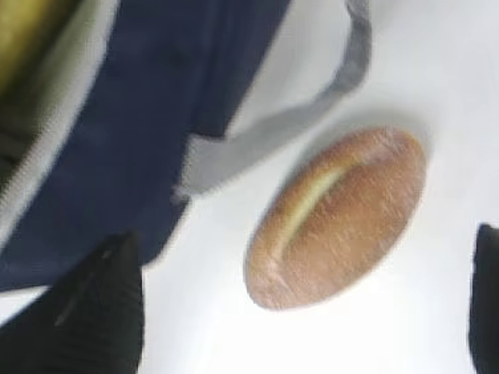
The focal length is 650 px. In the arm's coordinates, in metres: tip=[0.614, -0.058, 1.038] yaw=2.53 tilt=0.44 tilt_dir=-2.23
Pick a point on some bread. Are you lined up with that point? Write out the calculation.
Bread: at (340, 206)
Where the gripper would land: (287, 201)
Offset right in the picture: about 0.026 m
Offset up in the picture: about -0.002 m
Picture right, in the arm's axes = (cos(yaw), sin(yaw)) = (cos(2.53), sin(2.53)) = (-0.819, 0.574)
Picture up, in the arm's axes = (-sin(yaw), cos(yaw)) = (-0.574, -0.819)
Move = offset right * picture right + offset up * picture up = 0.026 * (-0.819, 0.574) + (-0.002) * (-0.574, -0.819) = (-0.020, 0.017) m
New position = tip + move = (0.614, -0.058) + (-0.020, 0.017) = (0.594, -0.041) m
Length of the move = sqrt((-0.020)^2 + 0.017^2) = 0.026 m
Lined up (within 0.02 m)? 0.026 >= 0.02, so no
